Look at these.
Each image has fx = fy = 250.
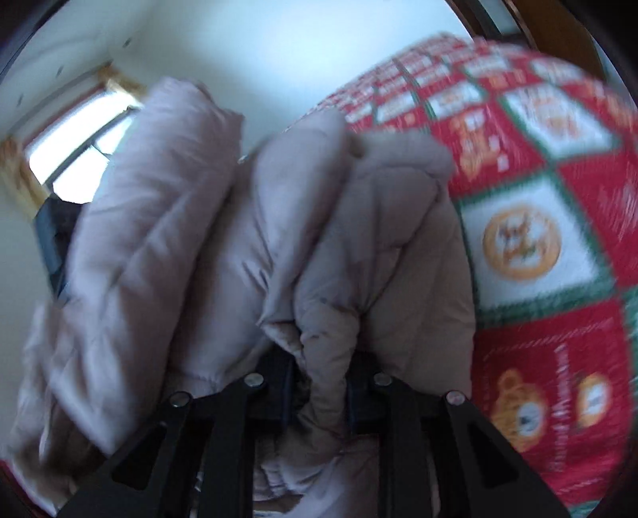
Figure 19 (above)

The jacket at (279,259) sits 92 millimeters from the camera.
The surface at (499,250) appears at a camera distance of 117 millimeters.
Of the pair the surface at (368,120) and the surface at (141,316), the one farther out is the surface at (368,120).
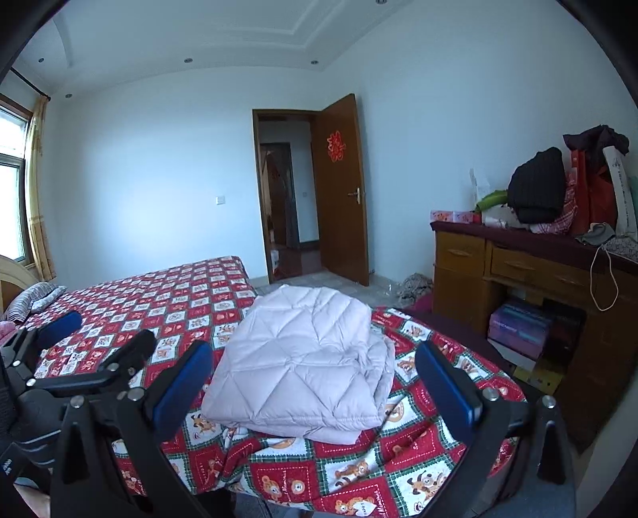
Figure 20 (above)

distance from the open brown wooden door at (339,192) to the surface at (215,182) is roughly 1346 millimeters
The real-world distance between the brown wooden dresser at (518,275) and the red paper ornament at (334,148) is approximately 2259 millimeters.
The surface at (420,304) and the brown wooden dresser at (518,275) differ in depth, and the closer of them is the brown wooden dresser at (518,275).
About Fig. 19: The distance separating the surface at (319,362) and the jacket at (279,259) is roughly 41 millimeters.
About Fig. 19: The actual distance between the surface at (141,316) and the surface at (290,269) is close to 61 millimeters.
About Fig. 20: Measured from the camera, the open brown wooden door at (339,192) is 2550 millimeters away.
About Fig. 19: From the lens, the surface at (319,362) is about 80 millimeters away.
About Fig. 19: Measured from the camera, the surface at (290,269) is 91 millimeters away.
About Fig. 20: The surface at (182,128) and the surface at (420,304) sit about 2773 millimeters from each other.
